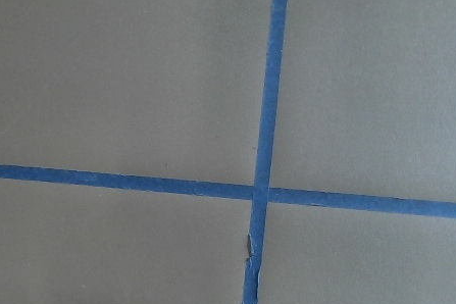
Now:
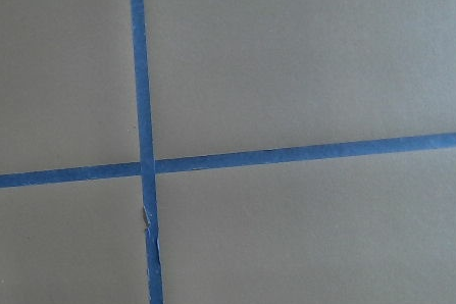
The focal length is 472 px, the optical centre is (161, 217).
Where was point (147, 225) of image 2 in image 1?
[250, 255]
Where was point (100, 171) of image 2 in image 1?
[208, 188]
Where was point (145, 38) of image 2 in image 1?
[281, 55]
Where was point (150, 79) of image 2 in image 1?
[279, 99]
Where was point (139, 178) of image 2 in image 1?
[249, 202]
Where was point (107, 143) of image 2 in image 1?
[221, 160]
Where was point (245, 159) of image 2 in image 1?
[369, 204]
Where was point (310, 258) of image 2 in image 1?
out of view
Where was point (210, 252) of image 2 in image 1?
[314, 297]
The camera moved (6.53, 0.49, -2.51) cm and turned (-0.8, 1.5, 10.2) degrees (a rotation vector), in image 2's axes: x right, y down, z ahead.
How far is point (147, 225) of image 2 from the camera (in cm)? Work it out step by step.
In image 1: (250, 255)
Lens distortion: small
Without the rotation = (250, 255) rotated by (0.8, -1.5, -10.2) degrees = (242, 233)
Disparity in x = 242 - 147 = 95 px
Pixels from centre = 242 - 161 = 81 px
Depth = (focal length * move right - pixels from centre * move ahead) / disparity = (472 * 6.53 - 81 * (-2.51)) / 95 = (3082.16 - (-203.31)) / 95 = 3285.47 / 95 = 34.6 cm
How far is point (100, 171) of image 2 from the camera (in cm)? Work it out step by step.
In image 1: (208, 188)
Lens distortion: small
Without the rotation = (208, 188) rotated by (0.8, -1.5, -10.2) degrees = (189, 175)
Disparity in x = 189 - 100 = 89 px
Pixels from centre = 189 - 161 = 28 px
Depth = (focal length * move right - pixels from centre * move ahead) / disparity = (472 * 6.53 - 28 * (-2.51)) / 89 = (3082.16 - (-70.28)) / 89 = 3152.44 / 89 = 35.4 cm
